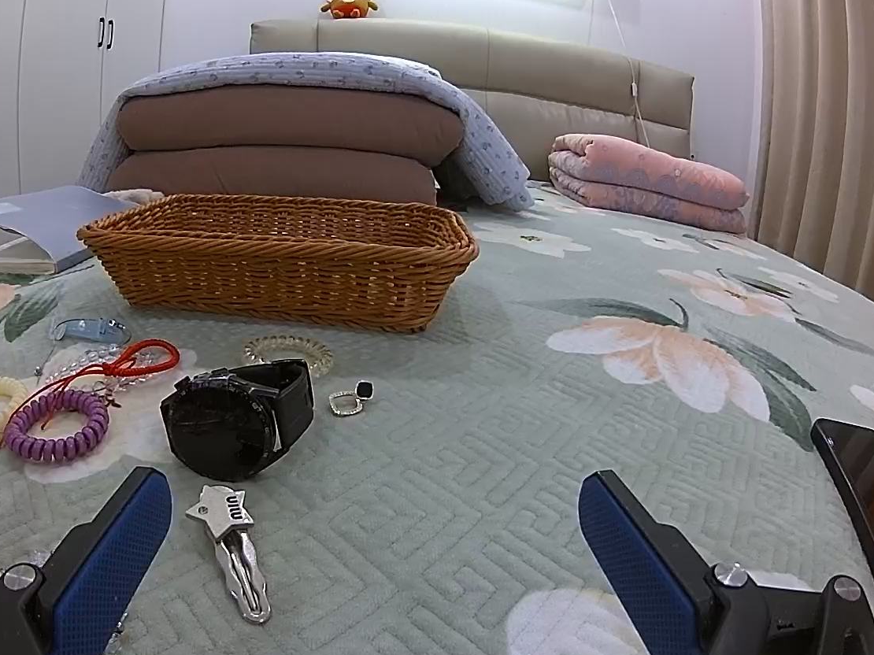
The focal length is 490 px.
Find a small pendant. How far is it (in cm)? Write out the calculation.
Position in the image: (353, 397)
Edges: (331, 410), (373, 390)
Span in the image = sqrt((373 - 331)**2 + (410 - 390)**2) = 47 px
Physical span ~ 2.4 cm
Distance = focal length * physical span / span in the image = 490 * 2.4 / 47 = 25.0 cm
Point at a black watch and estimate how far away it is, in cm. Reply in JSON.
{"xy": [239, 412], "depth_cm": 18.0}
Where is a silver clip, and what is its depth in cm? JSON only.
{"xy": [239, 545], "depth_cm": 14.6}
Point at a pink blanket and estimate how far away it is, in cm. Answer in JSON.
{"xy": [649, 183], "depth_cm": 122.0}
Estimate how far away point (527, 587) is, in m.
0.141
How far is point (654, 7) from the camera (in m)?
1.574
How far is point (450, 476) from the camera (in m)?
0.194
